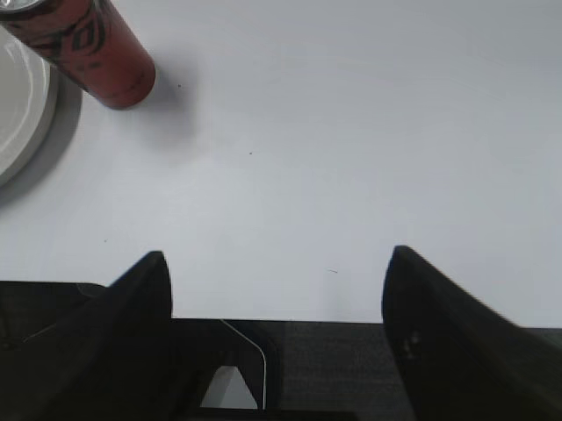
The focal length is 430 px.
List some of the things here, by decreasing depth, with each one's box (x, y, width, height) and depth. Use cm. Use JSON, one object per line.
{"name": "white plate", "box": [0, 28, 58, 158], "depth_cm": 34.9}
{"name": "red soda can", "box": [0, 0, 155, 109], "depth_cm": 25.8}

